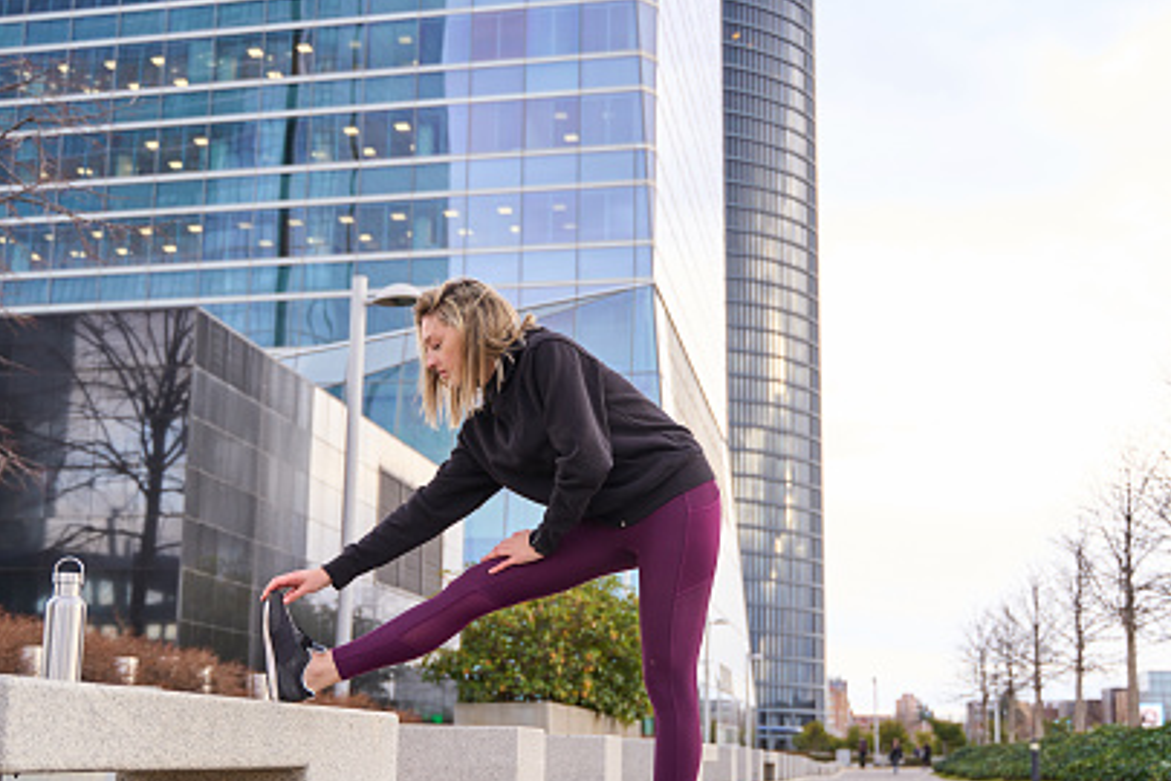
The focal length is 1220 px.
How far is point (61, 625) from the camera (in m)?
3.332
